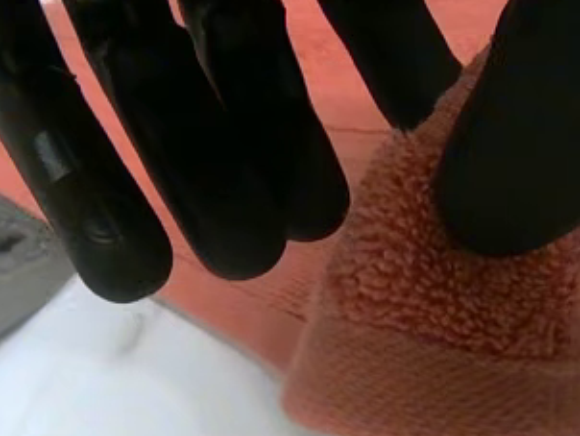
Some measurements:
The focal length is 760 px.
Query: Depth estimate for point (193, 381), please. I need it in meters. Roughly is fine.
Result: 0.26
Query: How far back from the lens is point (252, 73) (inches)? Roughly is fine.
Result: 5
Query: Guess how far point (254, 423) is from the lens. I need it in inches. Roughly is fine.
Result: 9
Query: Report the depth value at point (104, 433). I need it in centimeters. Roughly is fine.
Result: 27
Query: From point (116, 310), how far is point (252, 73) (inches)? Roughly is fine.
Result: 7
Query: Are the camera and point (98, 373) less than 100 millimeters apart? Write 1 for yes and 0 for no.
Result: 0
